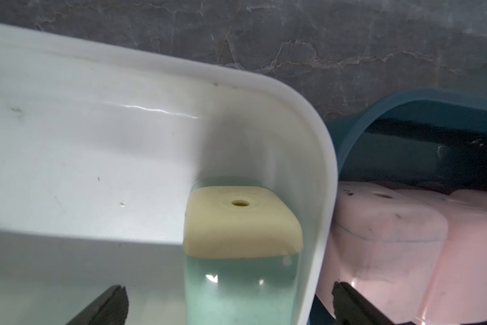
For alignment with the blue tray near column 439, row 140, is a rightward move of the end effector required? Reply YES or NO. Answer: YES
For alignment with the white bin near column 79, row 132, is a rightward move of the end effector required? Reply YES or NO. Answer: NO
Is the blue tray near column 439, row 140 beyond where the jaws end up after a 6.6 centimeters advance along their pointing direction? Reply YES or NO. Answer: YES
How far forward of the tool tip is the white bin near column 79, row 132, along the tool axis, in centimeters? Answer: 7.9 centimeters
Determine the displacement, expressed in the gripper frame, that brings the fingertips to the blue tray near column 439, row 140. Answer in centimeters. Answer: 18.5 centimeters right; 3.6 centimeters up; 11.9 centimeters forward
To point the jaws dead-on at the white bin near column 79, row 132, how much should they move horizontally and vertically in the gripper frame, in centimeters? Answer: 10.3 centimeters left; 5.2 centimeters up
